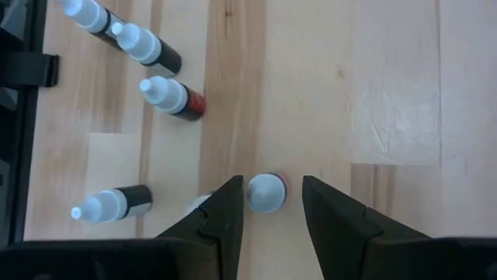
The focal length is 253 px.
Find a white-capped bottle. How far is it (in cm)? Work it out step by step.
Position in the image: (265, 191)
Edge pixels: (266, 173), (266, 212)
Span in the image = 212 - 173 = 39 px
True span: about 1.8 cm
Depth = focal length * true span / span in the image = 253 * 1.8 / 39 = 11.7 cm
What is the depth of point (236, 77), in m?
0.159
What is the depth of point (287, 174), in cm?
14.6
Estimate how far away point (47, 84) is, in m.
0.190
